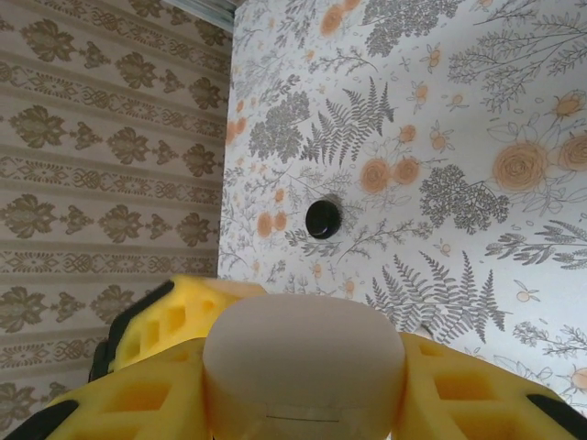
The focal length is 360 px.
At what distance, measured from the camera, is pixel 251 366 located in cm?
6.7

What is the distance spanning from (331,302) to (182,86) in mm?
733

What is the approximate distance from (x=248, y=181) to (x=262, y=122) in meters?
0.101

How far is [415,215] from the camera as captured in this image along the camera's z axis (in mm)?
359

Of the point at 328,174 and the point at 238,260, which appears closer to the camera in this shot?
the point at 328,174

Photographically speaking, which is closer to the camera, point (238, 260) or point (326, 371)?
point (326, 371)

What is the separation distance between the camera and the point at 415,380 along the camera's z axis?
70 millimetres

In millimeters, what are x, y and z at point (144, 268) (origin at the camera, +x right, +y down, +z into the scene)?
(-279, 89, 656)

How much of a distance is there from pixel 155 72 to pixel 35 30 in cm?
18.7

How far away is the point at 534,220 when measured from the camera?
279mm

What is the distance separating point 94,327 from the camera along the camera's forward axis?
0.601 meters

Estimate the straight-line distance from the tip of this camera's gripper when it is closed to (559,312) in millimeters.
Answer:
258

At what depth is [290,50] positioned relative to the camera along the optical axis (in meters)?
0.551

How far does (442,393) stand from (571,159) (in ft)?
0.901

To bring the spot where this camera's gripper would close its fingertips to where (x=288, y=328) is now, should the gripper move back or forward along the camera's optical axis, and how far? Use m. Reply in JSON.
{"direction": "back", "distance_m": 0.022}

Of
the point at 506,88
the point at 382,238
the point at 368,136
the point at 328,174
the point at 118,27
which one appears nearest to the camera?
the point at 506,88

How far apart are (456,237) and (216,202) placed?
0.533 meters

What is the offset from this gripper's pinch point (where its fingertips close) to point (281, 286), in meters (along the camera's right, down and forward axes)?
(-0.023, 0.061, 0.424)

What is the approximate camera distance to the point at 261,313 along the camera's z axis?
0.247 ft

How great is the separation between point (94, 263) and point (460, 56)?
0.612 metres

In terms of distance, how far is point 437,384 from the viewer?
0.226ft

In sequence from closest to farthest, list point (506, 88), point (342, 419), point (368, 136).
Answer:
1. point (342, 419)
2. point (506, 88)
3. point (368, 136)

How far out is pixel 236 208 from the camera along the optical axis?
632 millimetres

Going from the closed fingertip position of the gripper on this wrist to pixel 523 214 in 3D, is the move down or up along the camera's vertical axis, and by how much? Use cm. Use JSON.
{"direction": "up", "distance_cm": 3.9}

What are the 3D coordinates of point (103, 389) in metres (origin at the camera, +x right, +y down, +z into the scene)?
(-0.036, 0.032, 0.066)

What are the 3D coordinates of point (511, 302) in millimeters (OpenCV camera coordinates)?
(173, 66, 286)

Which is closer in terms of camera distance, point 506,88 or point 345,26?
point 506,88
